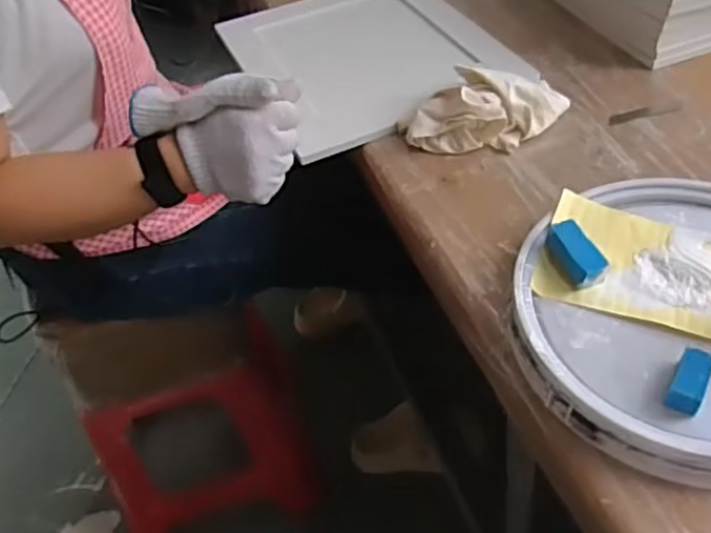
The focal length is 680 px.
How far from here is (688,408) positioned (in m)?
0.49

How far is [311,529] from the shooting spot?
4.395ft

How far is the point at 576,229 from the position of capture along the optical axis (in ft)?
1.99

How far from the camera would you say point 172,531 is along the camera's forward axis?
4.401 feet

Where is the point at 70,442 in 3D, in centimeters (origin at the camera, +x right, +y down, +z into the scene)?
(-57.7, 35.2, 145.1)

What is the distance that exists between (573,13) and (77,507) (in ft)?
4.20

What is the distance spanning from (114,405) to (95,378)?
11.2 centimetres

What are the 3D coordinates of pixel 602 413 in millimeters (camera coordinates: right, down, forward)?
(186, 108, 505)

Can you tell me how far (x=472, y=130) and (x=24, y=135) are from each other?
47.0 centimetres

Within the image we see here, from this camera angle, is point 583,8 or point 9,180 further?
point 583,8

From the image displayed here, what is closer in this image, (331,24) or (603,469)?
(603,469)

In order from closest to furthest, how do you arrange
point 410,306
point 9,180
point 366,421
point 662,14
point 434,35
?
point 9,180 < point 662,14 < point 434,35 < point 410,306 < point 366,421

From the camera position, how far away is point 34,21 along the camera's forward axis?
0.62 metres

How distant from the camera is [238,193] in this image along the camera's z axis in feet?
2.07

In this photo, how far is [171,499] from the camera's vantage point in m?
1.34

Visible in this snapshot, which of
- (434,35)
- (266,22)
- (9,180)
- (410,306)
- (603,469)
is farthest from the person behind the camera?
(410,306)

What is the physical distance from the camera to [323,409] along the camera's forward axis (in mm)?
1407

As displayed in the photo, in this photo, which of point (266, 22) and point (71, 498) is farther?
point (71, 498)

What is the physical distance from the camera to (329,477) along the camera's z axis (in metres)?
1.36

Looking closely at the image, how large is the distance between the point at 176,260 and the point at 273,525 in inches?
28.14

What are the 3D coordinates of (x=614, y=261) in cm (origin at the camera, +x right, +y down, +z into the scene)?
(24.0, -0.6, 60.9)

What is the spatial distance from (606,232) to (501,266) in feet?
0.34

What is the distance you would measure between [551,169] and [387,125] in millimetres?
207
